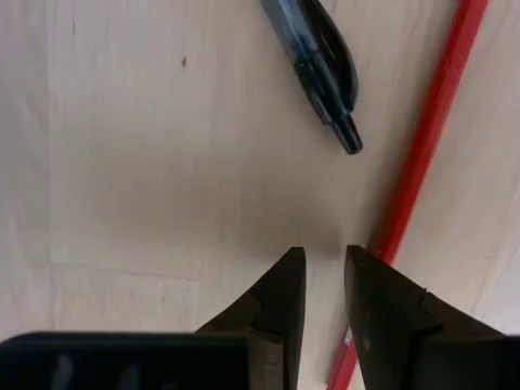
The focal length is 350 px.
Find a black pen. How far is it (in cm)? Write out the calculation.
Position in the image: (312, 54)
Endpoints: (299, 82), (351, 56)
Apparent size = √((351 - 299)² + (82 - 56)²) = 58 px
True size ≈ 1.5 cm
Depth = focal length · true size / apparent size = 350 · 1.5 / 58 = 9.1 cm
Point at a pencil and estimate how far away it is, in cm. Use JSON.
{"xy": [432, 119], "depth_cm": 9.9}
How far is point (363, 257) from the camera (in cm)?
9.1
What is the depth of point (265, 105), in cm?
9.7
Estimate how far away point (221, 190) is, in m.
0.104
